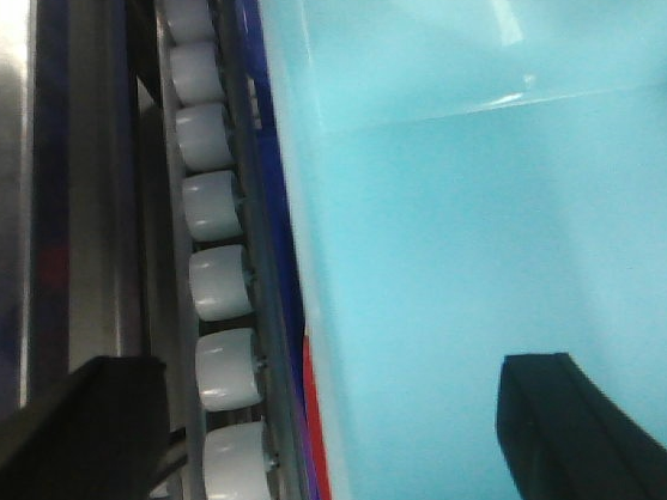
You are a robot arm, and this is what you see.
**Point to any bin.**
(495, 202)

